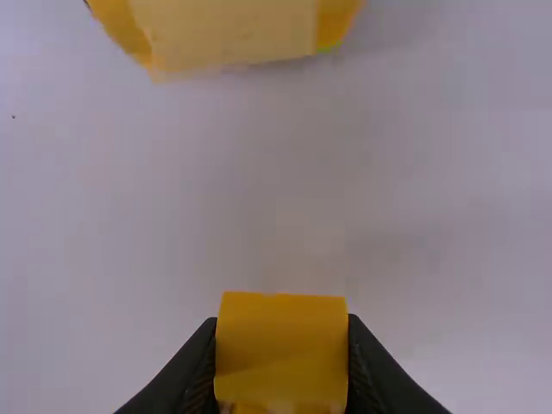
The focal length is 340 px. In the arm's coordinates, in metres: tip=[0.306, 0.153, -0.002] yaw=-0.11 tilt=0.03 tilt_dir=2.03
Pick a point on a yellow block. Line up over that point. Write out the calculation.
Yellow block: at (280, 324)
Where the gripper would land: (279, 335)
Offset right in the image ≈ 0.001 m
Offset up in the image ≈ 0.012 m
Image right, in the arm's axes = (cos(yaw), sin(yaw)) = (cos(-0.11), sin(-0.11)) = (0.994, -0.110)
Image up, in the arm's axes = (-sin(yaw), cos(yaw)) = (0.110, 0.994)
Move = offset right × image right + offset up × image up = 0.001 × (0.994, -0.110) + 0.012 × (0.110, 0.994) = (0.002, 0.012) m
New position = tip + move = (0.306, 0.153) + (0.002, 0.012) = (0.308, 0.165) m
Distance to move = √(0.002² + 0.012²) = 0.012 m
Lined up before moving (within 0.02 m)? 0.012 < 0.02, so yes
